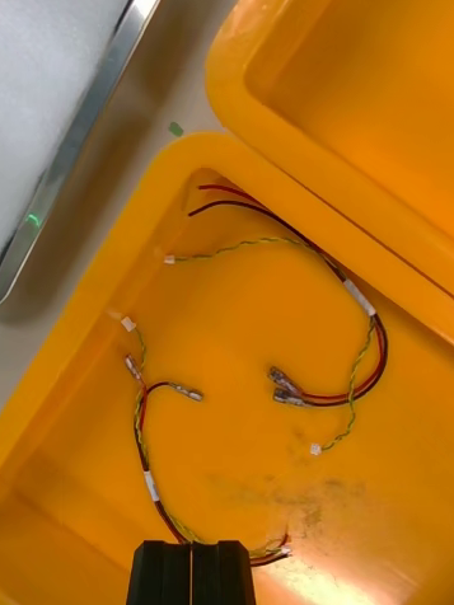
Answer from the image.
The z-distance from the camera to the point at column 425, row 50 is 240 mm.
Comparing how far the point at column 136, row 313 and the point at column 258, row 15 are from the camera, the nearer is the point at column 258, row 15.
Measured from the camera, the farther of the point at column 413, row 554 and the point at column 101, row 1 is the point at column 413, row 554.
